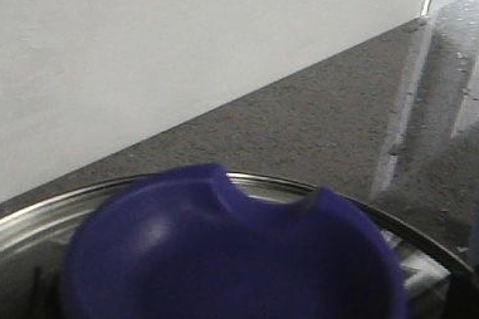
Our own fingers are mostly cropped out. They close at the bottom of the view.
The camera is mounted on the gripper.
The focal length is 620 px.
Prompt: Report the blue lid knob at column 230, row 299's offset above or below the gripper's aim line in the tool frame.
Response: 0.004m up.

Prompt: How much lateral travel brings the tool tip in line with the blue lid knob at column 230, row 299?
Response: 0.007m to the left.

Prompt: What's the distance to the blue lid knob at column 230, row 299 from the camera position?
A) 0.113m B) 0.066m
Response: A

